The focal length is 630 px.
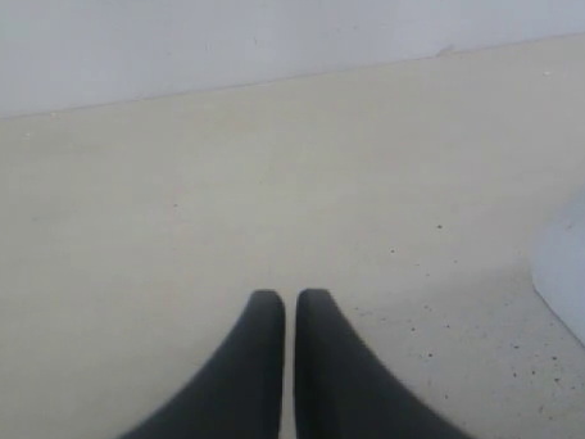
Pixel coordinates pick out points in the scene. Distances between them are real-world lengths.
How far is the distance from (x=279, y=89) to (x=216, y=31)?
89 mm

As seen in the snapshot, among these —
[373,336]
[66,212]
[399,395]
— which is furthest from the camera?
[66,212]

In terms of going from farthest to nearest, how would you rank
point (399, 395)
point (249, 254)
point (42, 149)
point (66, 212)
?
1. point (42, 149)
2. point (66, 212)
3. point (249, 254)
4. point (399, 395)

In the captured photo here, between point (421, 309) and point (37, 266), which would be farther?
point (37, 266)

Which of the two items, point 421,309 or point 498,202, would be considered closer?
point 421,309

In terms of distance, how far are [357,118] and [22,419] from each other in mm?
393

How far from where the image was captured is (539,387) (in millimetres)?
339

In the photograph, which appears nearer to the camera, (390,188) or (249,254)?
(249,254)

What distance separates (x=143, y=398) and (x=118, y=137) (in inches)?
12.68

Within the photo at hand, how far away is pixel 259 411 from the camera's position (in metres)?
0.073

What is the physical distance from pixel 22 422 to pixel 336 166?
307mm

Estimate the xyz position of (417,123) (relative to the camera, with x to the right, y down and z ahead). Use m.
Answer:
(0.118, -0.090, 0.592)

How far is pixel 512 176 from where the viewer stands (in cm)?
50.7

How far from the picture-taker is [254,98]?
663 millimetres

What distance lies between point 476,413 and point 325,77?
1.488ft

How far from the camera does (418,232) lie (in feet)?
1.487

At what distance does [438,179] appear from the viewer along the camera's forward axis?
1.675 feet

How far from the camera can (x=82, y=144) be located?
0.599 meters

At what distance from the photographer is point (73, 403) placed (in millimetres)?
349

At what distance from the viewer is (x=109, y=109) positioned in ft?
2.169

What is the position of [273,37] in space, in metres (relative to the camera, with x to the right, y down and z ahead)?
(-0.020, -0.194, 0.668)

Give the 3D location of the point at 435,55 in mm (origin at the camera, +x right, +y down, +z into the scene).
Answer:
(166, -189, 726)

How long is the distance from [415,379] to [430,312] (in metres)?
0.054
